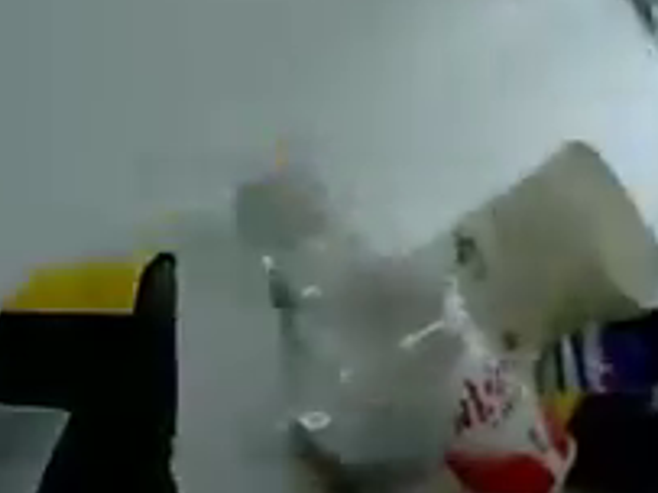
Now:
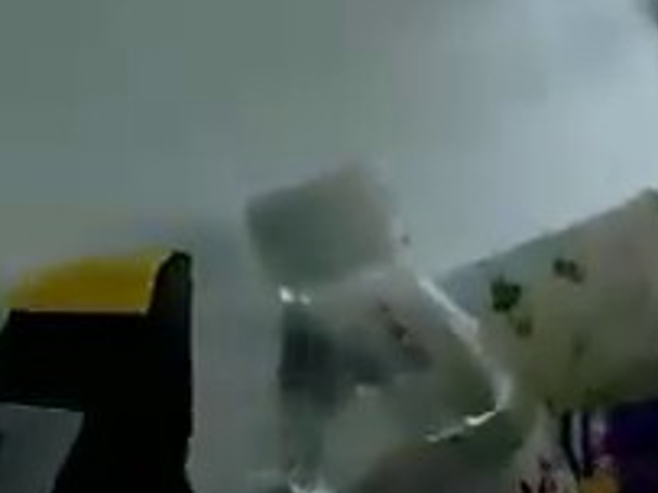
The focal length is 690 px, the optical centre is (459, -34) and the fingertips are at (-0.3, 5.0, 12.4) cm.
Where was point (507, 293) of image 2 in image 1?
[464, 245]
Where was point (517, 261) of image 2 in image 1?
[473, 217]
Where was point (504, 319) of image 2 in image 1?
[465, 268]
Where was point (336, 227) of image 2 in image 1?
[283, 208]
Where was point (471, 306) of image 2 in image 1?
[440, 262]
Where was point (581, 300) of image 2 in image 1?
[532, 243]
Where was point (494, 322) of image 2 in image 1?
[458, 271]
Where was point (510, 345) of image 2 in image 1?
[469, 287]
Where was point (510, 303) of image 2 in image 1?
[467, 253]
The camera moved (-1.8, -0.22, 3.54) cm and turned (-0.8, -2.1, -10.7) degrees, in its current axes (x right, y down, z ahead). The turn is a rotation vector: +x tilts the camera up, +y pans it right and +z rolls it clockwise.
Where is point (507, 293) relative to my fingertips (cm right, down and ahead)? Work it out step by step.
In image 1: (464, 245)
Lens distortion: too large to triangulate
Depth ≈ 17.6 cm
Right of the camera ≈ 1.3 cm
Down from the camera ≈ 9.1 cm
Offset = (right, down, depth) - fingertips = (1.3, 9.1, 17.6) - (-0.3, 5.0, 12.4) = (1.6, 4.1, 5.2) cm
If I closed now, would that point be between the fingertips? no
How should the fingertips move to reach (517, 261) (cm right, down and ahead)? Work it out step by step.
In image 1: (473, 217)
Lens distortion: too large to triangulate
Depth ≈ 18.2 cm
Right of the camera ≈ 1.6 cm
Down from the camera ≈ 8.3 cm
Offset = (right, down, depth) - fingertips = (1.6, 8.3, 18.2) - (-0.3, 5.0, 12.4) = (1.9, 3.3, 5.8) cm
If I closed now, would that point be between the fingertips? no
